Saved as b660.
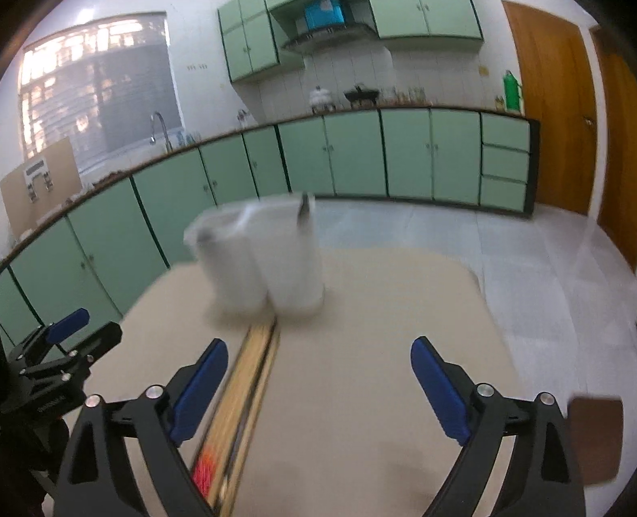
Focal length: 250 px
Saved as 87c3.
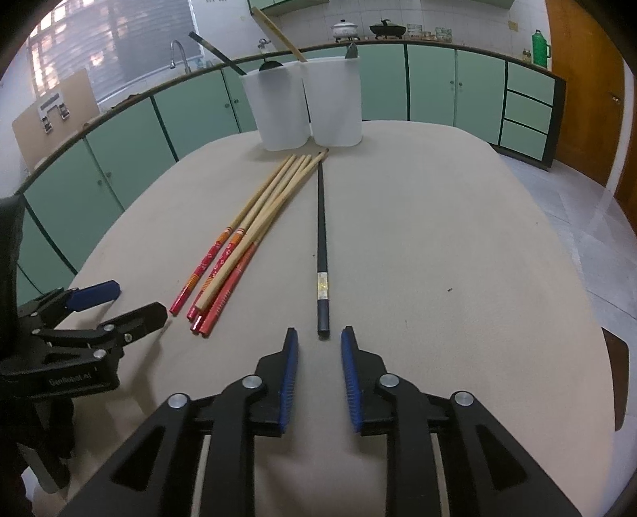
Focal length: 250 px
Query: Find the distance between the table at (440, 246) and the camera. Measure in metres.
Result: 0.16 m
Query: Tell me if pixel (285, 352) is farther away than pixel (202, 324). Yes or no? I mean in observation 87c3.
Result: No
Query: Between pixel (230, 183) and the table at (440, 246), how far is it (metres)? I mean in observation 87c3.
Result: 0.24 m
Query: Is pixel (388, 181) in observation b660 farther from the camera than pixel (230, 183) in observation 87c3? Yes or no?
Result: Yes
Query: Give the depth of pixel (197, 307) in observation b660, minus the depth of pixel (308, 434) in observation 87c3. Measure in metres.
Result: 0.25 m
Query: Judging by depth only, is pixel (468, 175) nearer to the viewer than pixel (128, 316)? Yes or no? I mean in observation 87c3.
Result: No
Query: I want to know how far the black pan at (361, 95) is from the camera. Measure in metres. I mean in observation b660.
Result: 1.70 m
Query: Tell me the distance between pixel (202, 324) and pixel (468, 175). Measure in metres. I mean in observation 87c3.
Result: 0.28 m
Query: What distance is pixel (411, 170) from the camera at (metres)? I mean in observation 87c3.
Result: 0.24 m
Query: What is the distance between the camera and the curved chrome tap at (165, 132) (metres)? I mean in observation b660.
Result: 1.46 m
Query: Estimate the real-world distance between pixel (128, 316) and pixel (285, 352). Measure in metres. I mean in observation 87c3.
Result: 0.10 m
